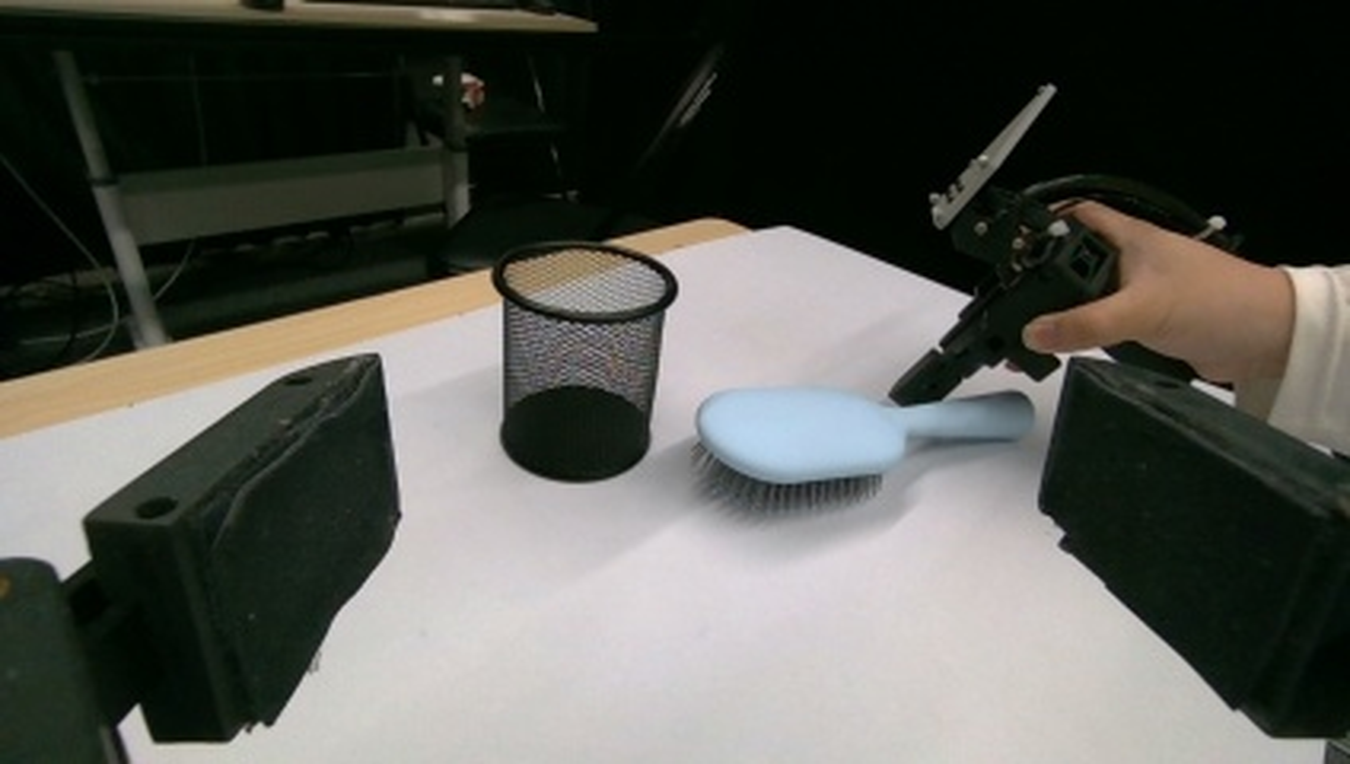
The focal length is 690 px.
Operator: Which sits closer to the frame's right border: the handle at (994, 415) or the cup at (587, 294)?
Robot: the handle
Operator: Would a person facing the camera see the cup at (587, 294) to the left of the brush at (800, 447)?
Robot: no
